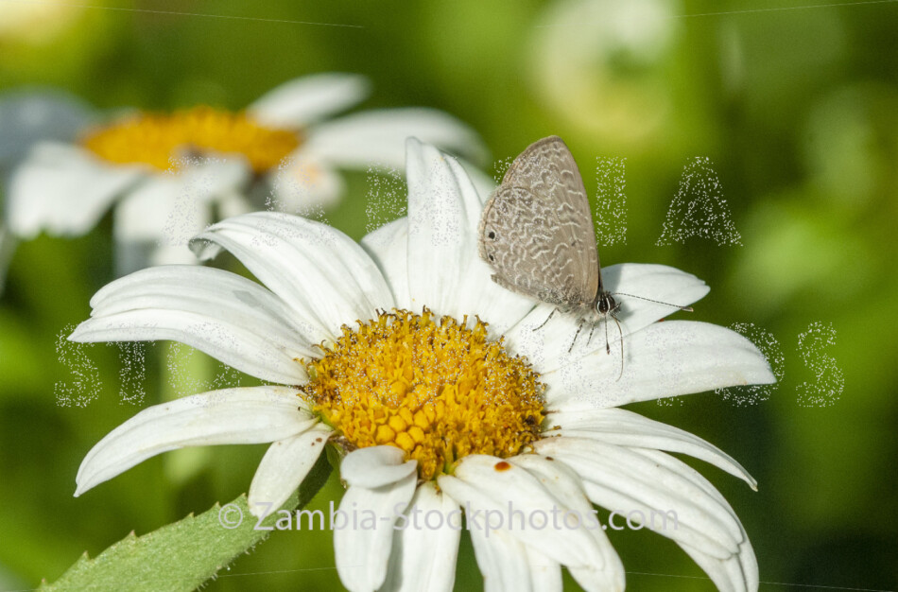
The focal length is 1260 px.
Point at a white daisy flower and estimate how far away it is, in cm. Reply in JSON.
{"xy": [215, 164], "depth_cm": 14.0}
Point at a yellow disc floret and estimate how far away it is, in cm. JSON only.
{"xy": [426, 391], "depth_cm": 10.6}
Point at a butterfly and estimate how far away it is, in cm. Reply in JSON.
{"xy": [548, 236], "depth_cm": 11.5}
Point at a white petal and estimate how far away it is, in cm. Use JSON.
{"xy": [205, 319], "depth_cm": 10.5}
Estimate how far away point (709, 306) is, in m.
0.12
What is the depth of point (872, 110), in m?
0.13
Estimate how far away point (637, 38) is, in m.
0.14
